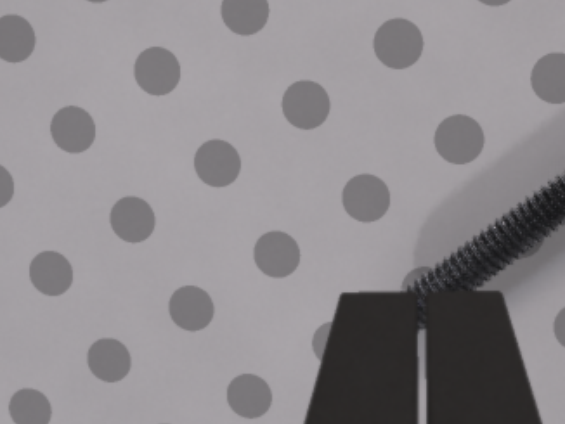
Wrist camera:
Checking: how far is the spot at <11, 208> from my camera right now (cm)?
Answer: 24.4
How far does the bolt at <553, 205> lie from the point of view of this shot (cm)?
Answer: 20.0
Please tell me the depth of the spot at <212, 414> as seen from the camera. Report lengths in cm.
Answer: 24.1
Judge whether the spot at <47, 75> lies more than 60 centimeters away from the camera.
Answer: No
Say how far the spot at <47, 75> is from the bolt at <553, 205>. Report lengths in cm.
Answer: 11.7
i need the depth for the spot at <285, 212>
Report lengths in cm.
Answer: 22.8
